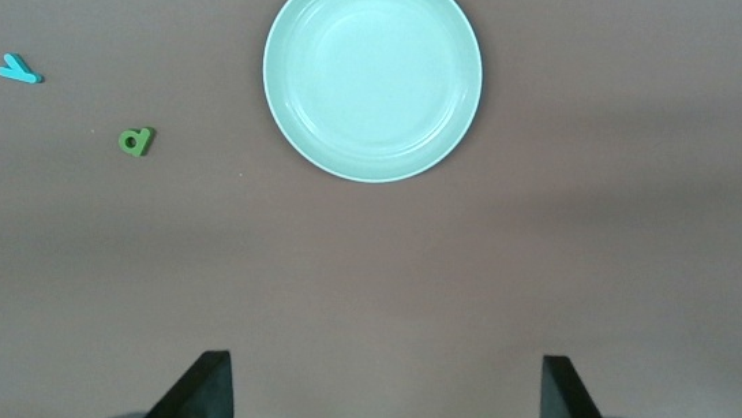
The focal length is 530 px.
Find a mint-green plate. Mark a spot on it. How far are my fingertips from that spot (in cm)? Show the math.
Where the fingertips would meet: at (391, 366), depth ~ 16.4 cm
Mint-green plate: at (373, 73), depth ~ 49.9 cm
Ahead = object depth - fingertip depth = 49.9 - 16.4 = 33.5 cm
Right of the fingertips ~ -4.0 cm
Down from the fingertips ~ -15.5 cm
Total distance = sqrt(ahead**2 + right**2 + down**2) = sqrt(33.5**2 + (-4.0)**2 + (-15.5)**2) = 37.1 cm
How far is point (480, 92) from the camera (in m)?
0.511
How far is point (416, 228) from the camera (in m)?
0.554
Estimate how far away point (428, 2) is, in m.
0.470
